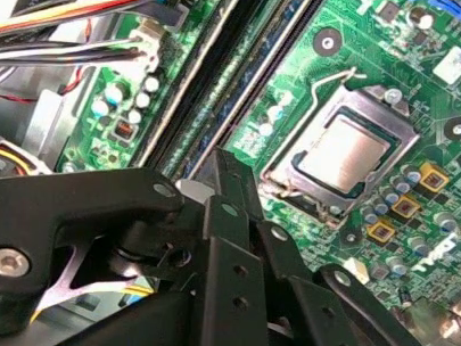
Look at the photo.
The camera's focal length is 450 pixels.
Does the CPU socket fit in 14 centimetres of space side to side? Reply YES or NO.
YES

